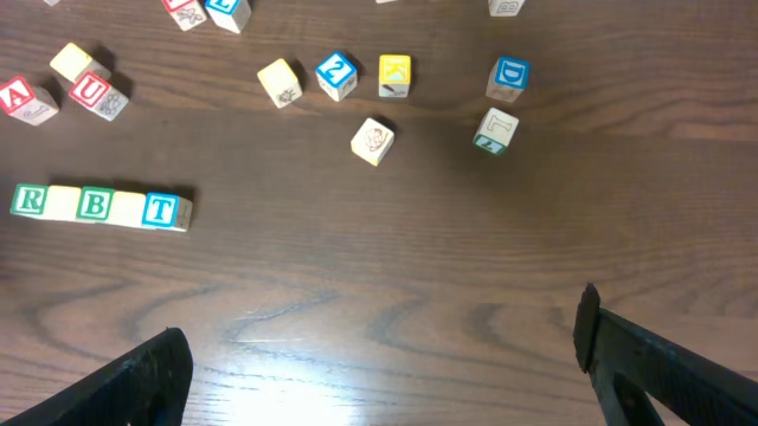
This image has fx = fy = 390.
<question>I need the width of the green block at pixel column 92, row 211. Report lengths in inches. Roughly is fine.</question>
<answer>approx. 1 inch</answer>
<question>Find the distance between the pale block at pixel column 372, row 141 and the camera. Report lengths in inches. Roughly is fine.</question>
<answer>approx. 14 inches</answer>
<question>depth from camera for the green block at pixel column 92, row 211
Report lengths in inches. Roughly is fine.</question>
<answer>approx. 14 inches</answer>
